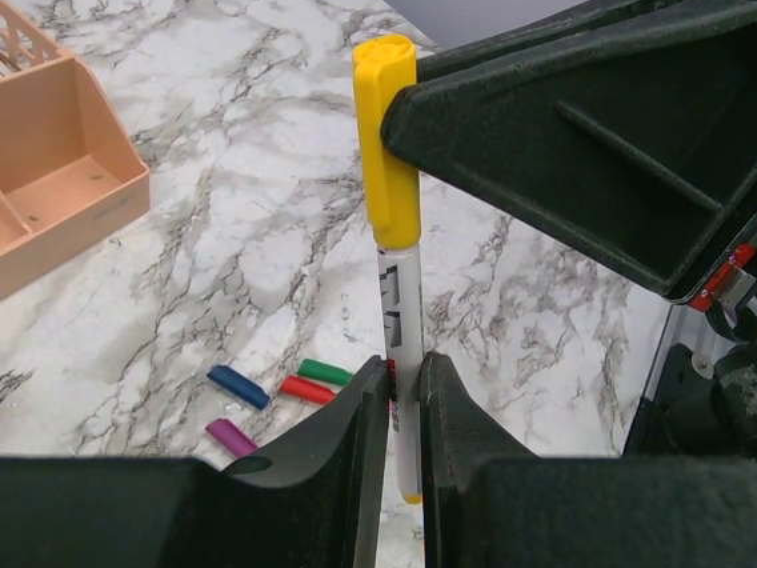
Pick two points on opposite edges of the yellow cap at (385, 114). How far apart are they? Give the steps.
Actual size ~ 4.4 cm
Opposite edges: (383, 36), (389, 248)
Apparent size = sqrt((389 - 383)**2 + (248 - 36)**2) = 212 px
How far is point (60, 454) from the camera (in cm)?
29.2
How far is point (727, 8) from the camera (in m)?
0.103
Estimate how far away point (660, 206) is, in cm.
12.8
